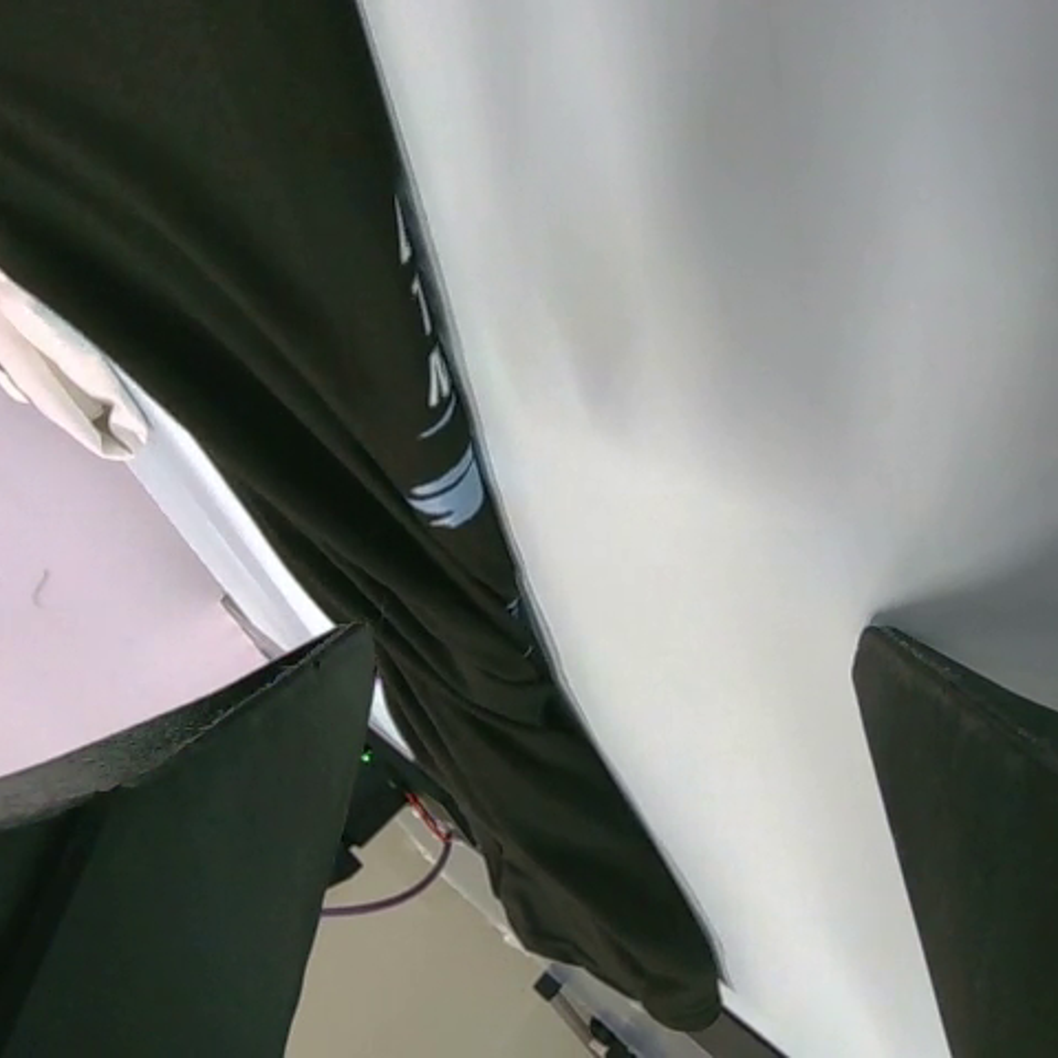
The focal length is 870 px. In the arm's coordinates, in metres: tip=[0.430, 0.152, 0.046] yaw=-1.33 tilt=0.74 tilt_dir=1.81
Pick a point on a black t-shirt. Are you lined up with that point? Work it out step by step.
Black t-shirt: at (195, 285)
Going straight down, the gripper lands at: (724, 531)
Error right in the picture ≈ -0.122 m
Error up in the picture ≈ 0.016 m
Picture right, in the arm's axes = (cos(yaw), sin(yaw)) = (cos(-1.33), sin(-1.33)) = (0.238, -0.971)
Picture up, in the arm's axes = (-sin(yaw), cos(yaw)) = (0.971, 0.238)
Move = error right × picture right + error up × picture up = -0.122 × (0.238, -0.971) + 0.016 × (0.971, 0.238) = (-0.013, 0.122) m
New position = tip + move = (0.430, 0.152) + (-0.013, 0.122) = (0.417, 0.274) m
Length of the move = √((-0.013)² + 0.122²) = 0.123 m
Lined up (within 0.02 m)? 0.123 ≥ 0.02, so no
